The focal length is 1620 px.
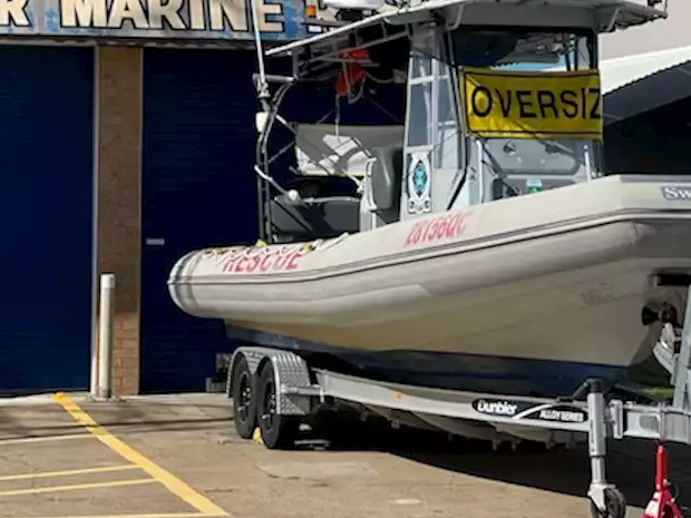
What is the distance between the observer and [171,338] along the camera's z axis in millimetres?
16073

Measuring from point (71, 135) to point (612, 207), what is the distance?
8.76 meters

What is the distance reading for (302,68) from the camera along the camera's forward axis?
1274cm

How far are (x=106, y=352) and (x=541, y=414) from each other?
282 inches

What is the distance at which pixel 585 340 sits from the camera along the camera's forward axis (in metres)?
9.16

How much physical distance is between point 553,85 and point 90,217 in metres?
6.80

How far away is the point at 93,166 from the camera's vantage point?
15896mm

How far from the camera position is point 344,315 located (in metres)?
10.4

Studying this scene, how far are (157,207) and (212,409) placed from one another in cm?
225

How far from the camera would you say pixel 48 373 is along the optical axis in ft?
52.2

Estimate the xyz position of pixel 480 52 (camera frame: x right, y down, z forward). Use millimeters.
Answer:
(868, -1324, 10439)

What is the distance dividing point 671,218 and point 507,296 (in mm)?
1141

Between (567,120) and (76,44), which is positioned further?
(76,44)

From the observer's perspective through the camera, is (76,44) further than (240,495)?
Yes

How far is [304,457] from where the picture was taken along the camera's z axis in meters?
11.8

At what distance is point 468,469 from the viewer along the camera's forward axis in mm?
11399

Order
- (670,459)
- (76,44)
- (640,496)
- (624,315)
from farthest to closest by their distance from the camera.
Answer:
1. (76,44)
2. (670,459)
3. (640,496)
4. (624,315)

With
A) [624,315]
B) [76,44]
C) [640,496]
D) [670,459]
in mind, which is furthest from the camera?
[76,44]

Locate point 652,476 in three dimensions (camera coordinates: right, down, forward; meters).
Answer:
(2.11, 1.49, 11.28)

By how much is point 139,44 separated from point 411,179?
18.0 ft

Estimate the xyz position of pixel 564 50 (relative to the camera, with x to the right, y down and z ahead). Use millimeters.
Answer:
(1415, -1348, 10539)

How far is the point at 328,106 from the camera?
631 inches

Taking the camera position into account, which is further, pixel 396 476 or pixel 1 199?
pixel 1 199
